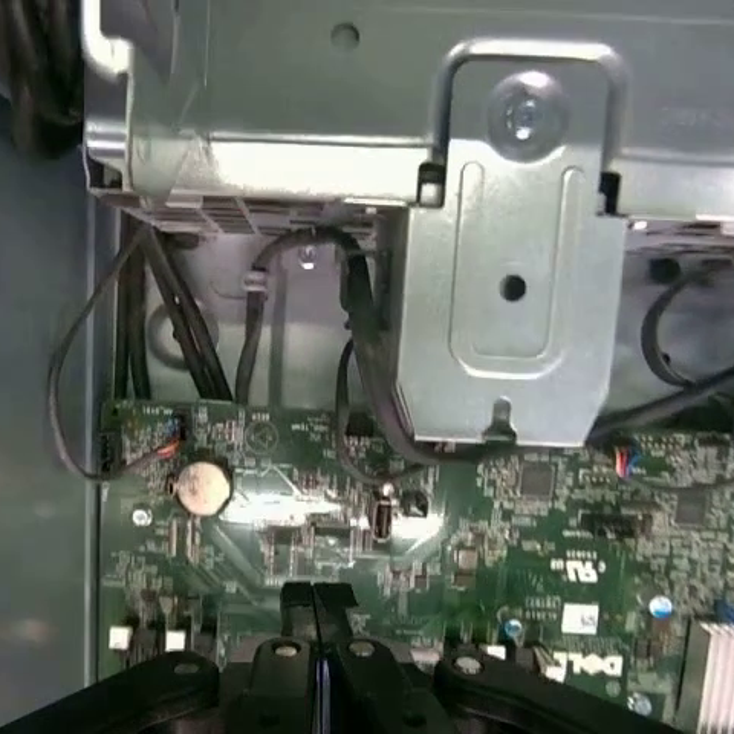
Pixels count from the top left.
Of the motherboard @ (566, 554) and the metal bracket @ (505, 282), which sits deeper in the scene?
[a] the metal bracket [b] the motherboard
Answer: [b] the motherboard
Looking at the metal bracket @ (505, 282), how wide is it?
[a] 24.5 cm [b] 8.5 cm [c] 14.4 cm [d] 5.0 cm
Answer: [d] 5.0 cm
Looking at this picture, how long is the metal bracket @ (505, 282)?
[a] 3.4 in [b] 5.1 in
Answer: [a] 3.4 in
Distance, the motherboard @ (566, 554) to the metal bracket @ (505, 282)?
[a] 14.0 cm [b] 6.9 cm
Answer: [a] 14.0 cm
